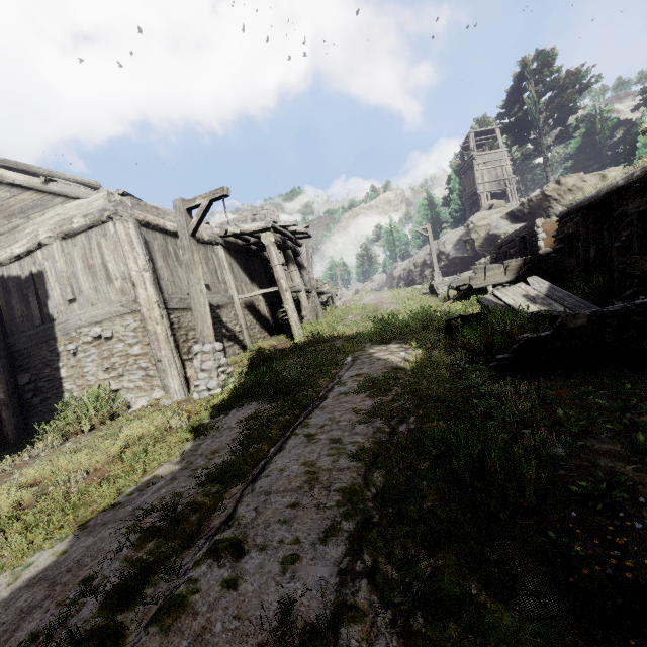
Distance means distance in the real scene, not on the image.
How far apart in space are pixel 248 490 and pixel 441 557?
1999mm

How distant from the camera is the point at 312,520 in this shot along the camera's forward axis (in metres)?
2.68

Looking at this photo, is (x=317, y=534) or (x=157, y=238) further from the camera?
(x=157, y=238)

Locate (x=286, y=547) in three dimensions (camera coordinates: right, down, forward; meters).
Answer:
(-0.28, 1.70, 2.46)

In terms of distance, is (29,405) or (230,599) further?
(29,405)

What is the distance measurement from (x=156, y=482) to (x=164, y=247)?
7.76 metres

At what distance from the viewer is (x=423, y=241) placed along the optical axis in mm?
65125

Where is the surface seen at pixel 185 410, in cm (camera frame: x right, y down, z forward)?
(-297, 188, 696)

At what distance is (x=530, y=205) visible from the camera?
21625 millimetres

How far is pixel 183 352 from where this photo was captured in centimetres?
909

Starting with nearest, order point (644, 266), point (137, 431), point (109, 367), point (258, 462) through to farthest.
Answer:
point (258, 462), point (137, 431), point (644, 266), point (109, 367)

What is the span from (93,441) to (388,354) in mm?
6093

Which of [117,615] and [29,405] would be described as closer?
[117,615]

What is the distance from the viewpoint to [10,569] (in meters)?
2.90

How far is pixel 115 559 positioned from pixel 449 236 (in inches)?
1263

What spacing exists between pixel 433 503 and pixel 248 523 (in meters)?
1.60

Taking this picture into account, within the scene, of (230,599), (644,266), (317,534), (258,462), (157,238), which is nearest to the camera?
(230,599)

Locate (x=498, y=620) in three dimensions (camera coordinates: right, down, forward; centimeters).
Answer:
(96, 162, 176)

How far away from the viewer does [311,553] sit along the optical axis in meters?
2.33

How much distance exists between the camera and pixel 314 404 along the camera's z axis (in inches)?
213

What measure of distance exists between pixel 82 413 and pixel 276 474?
5915mm

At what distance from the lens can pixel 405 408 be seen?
4293 mm

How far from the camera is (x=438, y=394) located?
451 centimetres
